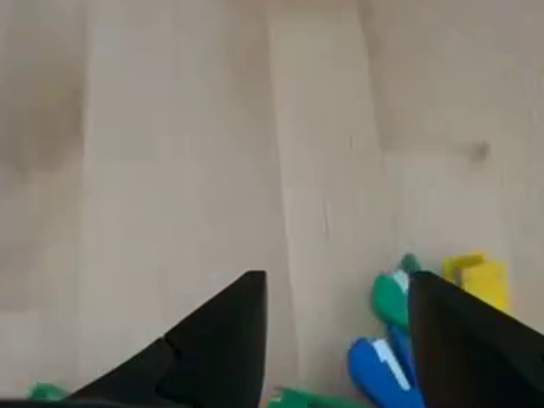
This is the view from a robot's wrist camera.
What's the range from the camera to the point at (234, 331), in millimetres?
77
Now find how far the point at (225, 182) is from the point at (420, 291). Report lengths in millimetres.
160
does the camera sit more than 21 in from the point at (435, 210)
No
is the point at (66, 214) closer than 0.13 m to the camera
No
